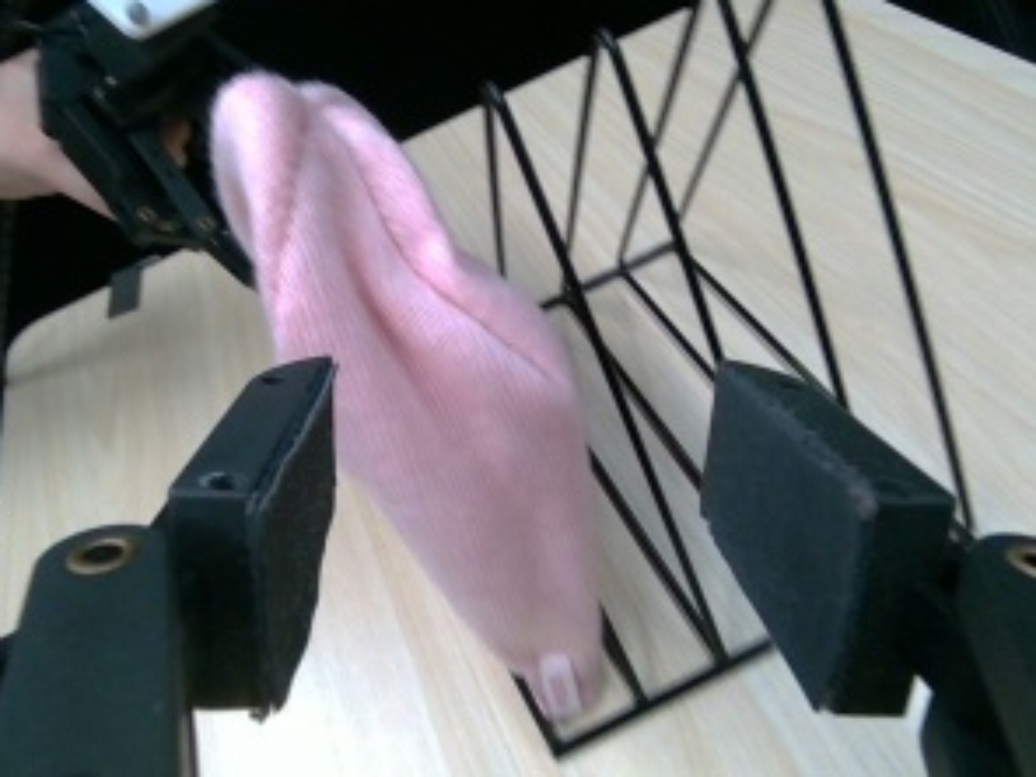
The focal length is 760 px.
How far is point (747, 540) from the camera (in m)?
0.09
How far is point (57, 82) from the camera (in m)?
0.28
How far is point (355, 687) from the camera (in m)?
0.29
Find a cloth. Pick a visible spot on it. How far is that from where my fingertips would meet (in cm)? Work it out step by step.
Where the fingertips would meet: pixel (506, 415), depth ≈ 11.2 cm
Cloth: pixel (460, 435), depth ≈ 17.2 cm
Ahead = object depth − fingertip depth = 17.2 − 11.2 = 6.0 cm
Right of the fingertips ≈ -0.6 cm
Down from the fingertips ≈ 0.9 cm
Distance = √(ahead² + right² + down²) = √(6.0² + (-0.6)² + 0.9²) = 6.1 cm
